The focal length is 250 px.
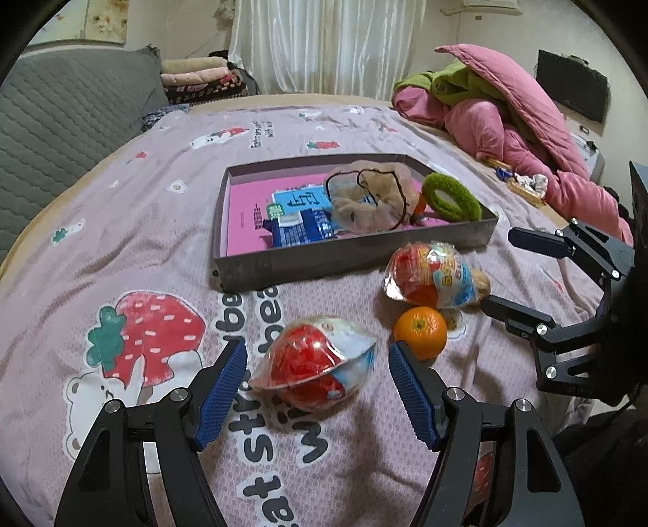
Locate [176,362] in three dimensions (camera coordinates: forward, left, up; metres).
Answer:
(0.144, 0.098, -0.057)

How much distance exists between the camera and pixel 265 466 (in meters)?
0.108

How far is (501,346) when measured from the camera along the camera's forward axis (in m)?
0.165

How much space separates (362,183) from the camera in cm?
24.7

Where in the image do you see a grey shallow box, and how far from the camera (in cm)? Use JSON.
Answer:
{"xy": [283, 263], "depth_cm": 19.2}

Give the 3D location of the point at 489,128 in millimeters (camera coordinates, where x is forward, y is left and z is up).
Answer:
(491, -477, 422)

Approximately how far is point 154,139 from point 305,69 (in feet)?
7.727

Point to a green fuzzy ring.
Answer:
[451,196]

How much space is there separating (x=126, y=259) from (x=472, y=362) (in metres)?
0.355

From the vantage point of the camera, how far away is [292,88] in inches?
83.17

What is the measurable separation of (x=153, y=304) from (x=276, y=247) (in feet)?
0.374

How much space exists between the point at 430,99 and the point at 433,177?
912 mm

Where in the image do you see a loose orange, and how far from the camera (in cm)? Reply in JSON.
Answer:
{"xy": [421, 330], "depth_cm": 15.5}

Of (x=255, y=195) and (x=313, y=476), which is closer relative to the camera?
(x=313, y=476)

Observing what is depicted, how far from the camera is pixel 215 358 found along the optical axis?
0.494ft

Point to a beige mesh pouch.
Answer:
(368,198)

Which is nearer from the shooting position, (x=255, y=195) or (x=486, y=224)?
(x=486, y=224)

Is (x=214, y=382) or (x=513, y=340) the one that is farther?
(x=513, y=340)

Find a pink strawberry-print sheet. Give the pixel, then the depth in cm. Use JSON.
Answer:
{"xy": [121, 227], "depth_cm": 25.0}

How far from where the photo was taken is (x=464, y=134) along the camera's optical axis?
1.987ft

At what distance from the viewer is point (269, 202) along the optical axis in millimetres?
301

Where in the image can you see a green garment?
[465,84]

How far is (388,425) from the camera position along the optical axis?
0.418 ft
